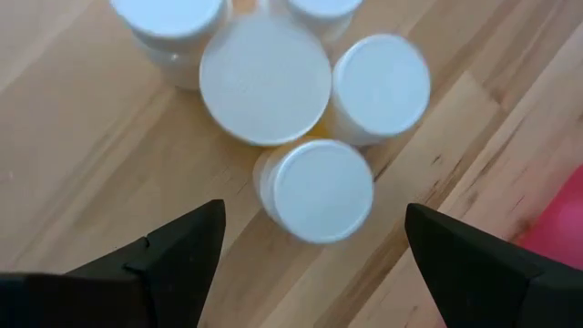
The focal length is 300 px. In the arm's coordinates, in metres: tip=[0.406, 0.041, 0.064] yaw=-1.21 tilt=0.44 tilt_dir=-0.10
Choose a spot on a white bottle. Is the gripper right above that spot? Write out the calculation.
White bottle: pixel (381, 80)
Going straight down, the gripper lands at: (320, 218)
Gap right in the image ≈ 0.018 m
Gap up in the image ≈ 0.049 m
Image right, in the arm's axes = (cos(yaw), sin(yaw)) = (cos(-1.21), sin(-1.21)) = (0.353, -0.936)
Image up, in the arm's axes = (-sin(yaw), cos(yaw)) = (0.936, 0.353)
Move = gap right × image right + gap up × image up = 0.018 × (0.353, -0.936) + 0.049 × (0.936, 0.353) = (0.052, 0.000) m
New position = tip + move = (0.406, 0.041) + (0.052, 0.000) = (0.458, 0.041) m
Length of the move = √(0.052² + 0.000²) = 0.052 m
Lined up (within 0.02 m)? 0.052 ≥ 0.02, so no
